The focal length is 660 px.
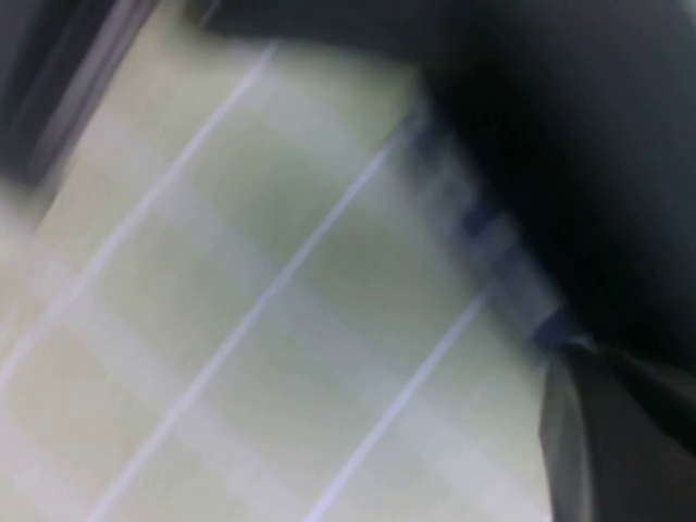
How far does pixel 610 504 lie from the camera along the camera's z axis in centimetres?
7.1

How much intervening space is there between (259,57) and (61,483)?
14.8 centimetres

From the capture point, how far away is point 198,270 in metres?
0.207

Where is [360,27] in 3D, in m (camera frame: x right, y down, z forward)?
(0.003, -0.051, 0.137)

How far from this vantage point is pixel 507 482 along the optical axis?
185mm

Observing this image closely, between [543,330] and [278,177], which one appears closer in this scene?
[543,330]

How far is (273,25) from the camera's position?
0.432 feet

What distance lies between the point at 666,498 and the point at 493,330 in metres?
0.122

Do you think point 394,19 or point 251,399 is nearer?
point 394,19

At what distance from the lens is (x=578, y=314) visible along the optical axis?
16.6 centimetres

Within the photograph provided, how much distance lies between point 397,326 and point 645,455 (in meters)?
0.116

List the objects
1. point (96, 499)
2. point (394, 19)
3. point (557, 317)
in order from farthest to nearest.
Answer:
point (96, 499) > point (557, 317) > point (394, 19)

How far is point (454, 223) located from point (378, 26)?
0.236 feet

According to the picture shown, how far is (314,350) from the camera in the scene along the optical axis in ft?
0.641

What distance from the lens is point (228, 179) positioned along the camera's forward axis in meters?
0.212

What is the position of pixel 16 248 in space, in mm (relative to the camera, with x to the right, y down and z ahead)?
(-107, -9, 216)

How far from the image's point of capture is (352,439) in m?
0.189

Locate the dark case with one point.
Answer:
[587,143]
